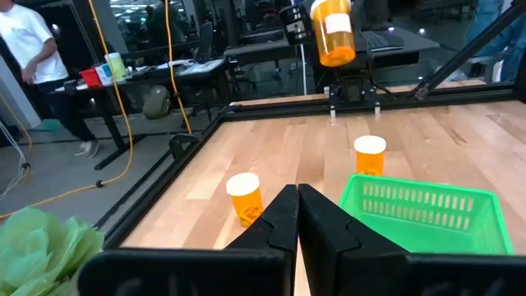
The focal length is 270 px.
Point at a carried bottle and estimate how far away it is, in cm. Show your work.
Position in the image: (337, 39)
Opposite edges: (316, 34), (352, 30)
Span in the image = √((352 − 316)² + (34 − 30)²) = 36 px
Real span ≈ 3.9 cm
Distance = focal length × real span / span in the image = 270 × 3.9 / 36 = 29.2 cm
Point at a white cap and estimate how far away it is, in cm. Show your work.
Position in the image: (370, 144)
Opposite edges: (354, 145), (385, 145)
Span in the image = 385 − 354 = 31 px
Real span ≈ 4.4 cm
Distance = focal length × real span / span in the image = 270 × 4.4 / 31 = 38.3 cm
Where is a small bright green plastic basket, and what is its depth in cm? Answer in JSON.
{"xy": [437, 218], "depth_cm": 31.9}
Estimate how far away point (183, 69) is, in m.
2.038
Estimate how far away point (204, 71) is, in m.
1.866
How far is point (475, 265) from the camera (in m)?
0.034
